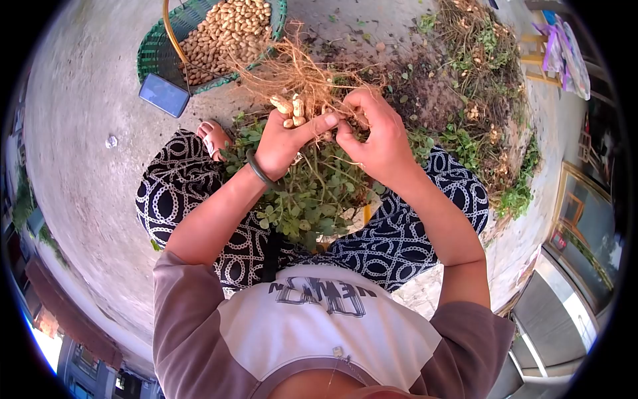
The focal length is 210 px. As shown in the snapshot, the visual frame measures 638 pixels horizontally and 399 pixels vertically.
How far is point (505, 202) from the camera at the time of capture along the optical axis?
752mm

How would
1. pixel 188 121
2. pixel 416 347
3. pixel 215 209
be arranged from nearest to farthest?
1. pixel 416 347
2. pixel 215 209
3. pixel 188 121

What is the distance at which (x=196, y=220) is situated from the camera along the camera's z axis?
250 mm

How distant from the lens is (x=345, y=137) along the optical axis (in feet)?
0.768

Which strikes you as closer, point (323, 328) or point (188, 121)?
point (323, 328)

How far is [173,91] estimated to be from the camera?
0.384 m

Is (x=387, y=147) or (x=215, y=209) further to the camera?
(x=215, y=209)

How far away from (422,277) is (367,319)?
4.244ft

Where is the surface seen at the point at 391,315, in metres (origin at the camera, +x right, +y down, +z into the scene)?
(0.098, 0.157, 0.221)

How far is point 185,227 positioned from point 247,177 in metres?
0.122

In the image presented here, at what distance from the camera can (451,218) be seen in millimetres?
245

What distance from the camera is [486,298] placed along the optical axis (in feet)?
0.692

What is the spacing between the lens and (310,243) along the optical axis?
479 mm

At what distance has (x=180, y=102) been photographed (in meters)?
0.408

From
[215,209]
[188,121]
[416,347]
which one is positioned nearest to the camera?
[416,347]

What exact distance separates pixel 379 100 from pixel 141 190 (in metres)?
0.375

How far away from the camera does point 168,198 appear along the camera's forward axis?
0.262 m

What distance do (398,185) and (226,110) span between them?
2.117ft

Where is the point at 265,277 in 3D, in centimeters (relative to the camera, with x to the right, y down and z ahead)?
(-10.4, 17.0, 39.1)

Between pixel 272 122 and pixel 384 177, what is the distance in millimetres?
151

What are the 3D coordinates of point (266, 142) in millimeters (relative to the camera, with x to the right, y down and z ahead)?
(-60, -64, 237)

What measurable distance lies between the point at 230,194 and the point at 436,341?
323mm
